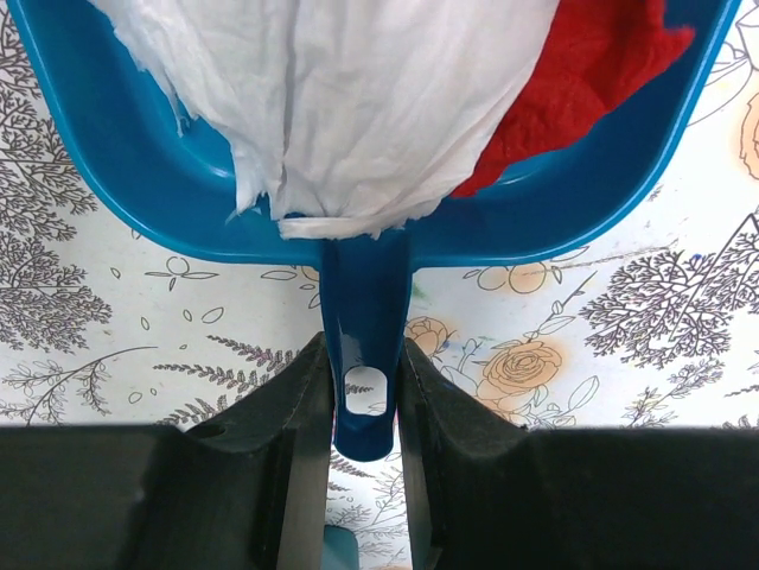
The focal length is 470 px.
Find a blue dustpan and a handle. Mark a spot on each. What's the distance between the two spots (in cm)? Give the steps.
Blue dustpan: at (164, 183), depth ≈ 10.2 cm
Handle: at (364, 272), depth ≈ 10.6 cm
Offset across the image ≈ 4.8 cm
Depth offset = 10.6 − 10.2 = 0.4 cm
Distance = √(offset across the image² + depth offset²) = √(4.8² + 0.4²) = 4.8 cm
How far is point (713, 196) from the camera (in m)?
0.119
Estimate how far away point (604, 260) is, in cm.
13.3
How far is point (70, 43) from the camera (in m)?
0.083
